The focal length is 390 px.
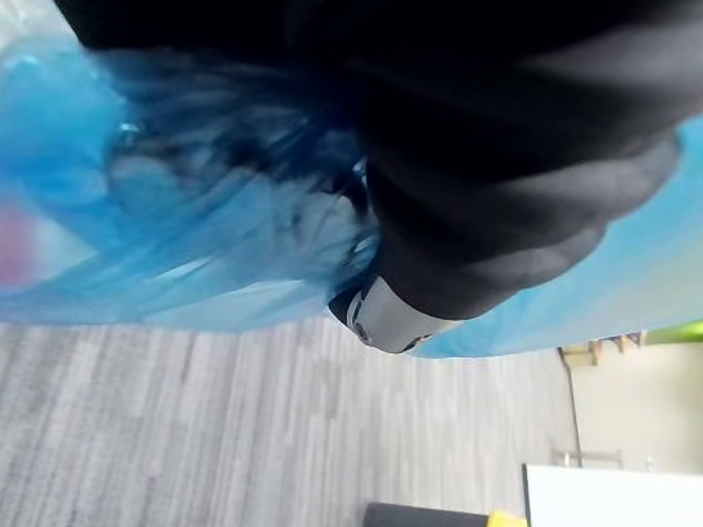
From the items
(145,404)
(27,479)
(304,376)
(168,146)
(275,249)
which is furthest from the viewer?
(304,376)

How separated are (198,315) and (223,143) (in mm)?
78

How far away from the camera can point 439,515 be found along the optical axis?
3.759 ft

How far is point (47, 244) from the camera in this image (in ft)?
0.327

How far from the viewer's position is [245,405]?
0.926m

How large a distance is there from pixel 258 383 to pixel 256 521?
31.4 cm

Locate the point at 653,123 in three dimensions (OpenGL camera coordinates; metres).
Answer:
(0.034, 0.016, -0.046)

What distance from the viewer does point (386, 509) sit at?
1.252m

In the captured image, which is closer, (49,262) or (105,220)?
(105,220)

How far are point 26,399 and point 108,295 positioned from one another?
646mm

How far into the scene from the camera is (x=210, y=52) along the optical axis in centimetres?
5.6

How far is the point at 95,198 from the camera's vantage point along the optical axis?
0.065 m

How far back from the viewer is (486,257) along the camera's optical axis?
0.066 metres

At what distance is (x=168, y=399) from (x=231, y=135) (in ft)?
2.740

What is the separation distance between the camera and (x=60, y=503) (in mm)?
575

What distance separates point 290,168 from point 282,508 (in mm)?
1113

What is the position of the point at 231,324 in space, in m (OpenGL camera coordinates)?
(-0.040, -0.020, -0.130)

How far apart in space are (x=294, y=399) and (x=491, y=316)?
1.055 m

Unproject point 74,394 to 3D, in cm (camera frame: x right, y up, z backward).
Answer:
(-45.2, -21.4, -62.3)

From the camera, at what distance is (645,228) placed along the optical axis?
70 millimetres

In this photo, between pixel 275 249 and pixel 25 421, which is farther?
pixel 25 421

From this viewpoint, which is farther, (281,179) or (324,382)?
(324,382)

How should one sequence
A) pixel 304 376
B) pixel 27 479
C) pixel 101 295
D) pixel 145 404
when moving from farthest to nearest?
pixel 304 376, pixel 145 404, pixel 27 479, pixel 101 295
